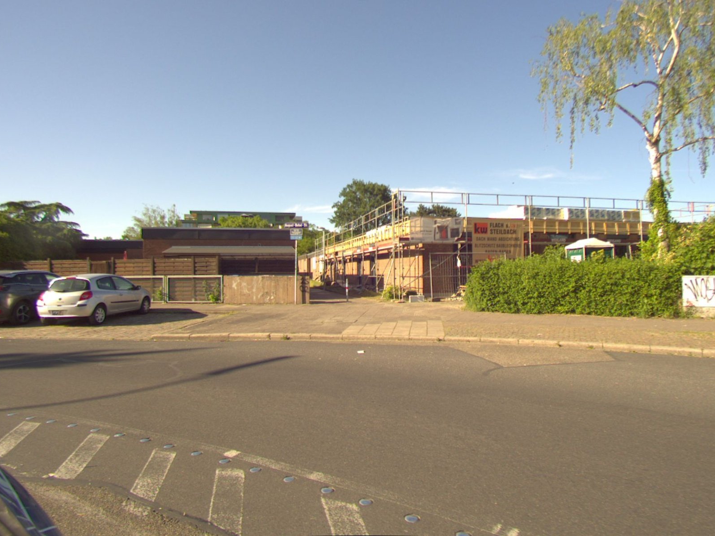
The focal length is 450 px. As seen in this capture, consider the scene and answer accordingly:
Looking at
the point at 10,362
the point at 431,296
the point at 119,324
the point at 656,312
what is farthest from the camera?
the point at 431,296

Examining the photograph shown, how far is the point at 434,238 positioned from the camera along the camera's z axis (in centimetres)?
1846

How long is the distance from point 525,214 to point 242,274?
13661 millimetres

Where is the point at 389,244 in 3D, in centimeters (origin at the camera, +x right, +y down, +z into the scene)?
(150, -107, 2090)

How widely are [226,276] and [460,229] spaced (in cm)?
994

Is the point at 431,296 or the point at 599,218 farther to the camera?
the point at 599,218

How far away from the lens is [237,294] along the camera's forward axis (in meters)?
18.4

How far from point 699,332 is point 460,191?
11.1m

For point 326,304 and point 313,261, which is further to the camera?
point 313,261

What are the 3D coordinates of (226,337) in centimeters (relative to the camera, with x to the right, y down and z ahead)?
(-309, 159, 1062)

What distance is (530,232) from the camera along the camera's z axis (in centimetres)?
2070

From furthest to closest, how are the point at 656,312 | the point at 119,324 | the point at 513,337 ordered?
the point at 119,324 > the point at 656,312 > the point at 513,337

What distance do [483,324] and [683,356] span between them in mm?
4279

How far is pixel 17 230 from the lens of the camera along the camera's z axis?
22451mm

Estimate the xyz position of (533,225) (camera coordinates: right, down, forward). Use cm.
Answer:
(826, -194, 2071)

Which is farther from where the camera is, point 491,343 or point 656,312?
point 656,312

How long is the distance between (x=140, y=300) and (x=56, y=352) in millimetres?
7498

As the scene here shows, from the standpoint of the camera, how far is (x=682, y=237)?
12326 millimetres

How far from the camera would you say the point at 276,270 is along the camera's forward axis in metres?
21.2

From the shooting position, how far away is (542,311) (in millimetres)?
12878

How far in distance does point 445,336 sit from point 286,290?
9813mm

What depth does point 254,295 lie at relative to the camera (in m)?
18.4

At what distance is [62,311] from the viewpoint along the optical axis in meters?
12.9
